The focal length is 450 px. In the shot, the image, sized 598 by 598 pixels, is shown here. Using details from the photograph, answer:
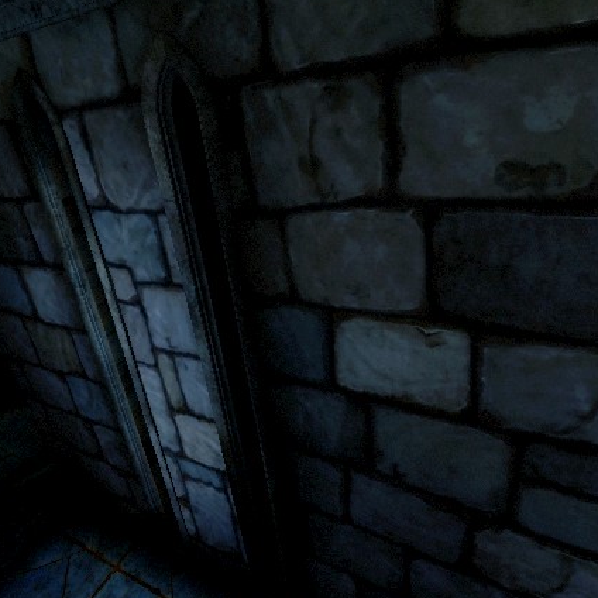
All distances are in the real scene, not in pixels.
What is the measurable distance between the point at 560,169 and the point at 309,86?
2.67 feet

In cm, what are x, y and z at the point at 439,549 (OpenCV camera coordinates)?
(66, 122, 238)

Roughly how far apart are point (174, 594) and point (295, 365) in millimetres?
2556

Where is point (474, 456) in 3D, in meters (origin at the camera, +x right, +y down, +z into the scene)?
(0.71, 0.65, 2.02)

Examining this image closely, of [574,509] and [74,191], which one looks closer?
[574,509]

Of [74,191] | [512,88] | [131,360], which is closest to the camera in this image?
[512,88]

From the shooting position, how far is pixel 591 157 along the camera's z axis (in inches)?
53.0

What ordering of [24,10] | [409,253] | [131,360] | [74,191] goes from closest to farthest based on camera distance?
[409,253]
[24,10]
[74,191]
[131,360]

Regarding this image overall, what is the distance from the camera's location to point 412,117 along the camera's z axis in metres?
1.47

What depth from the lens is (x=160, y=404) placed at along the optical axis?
291 cm

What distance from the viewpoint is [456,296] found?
1.70 metres

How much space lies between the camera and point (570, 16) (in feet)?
3.96

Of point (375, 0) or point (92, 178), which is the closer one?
point (375, 0)

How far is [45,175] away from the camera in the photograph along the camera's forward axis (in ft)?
7.74

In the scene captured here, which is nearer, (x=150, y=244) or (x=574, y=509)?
(x=574, y=509)

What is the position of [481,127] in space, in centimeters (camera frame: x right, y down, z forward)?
(54, -52, 141)

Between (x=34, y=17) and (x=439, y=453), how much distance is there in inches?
105

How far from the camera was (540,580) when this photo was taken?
7.16 feet

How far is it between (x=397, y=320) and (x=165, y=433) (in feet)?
6.40

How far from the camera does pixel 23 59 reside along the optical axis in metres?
2.02

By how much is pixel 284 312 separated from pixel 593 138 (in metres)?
1.25

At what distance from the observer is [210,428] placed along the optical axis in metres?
2.76

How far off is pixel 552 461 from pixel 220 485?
2.00 metres
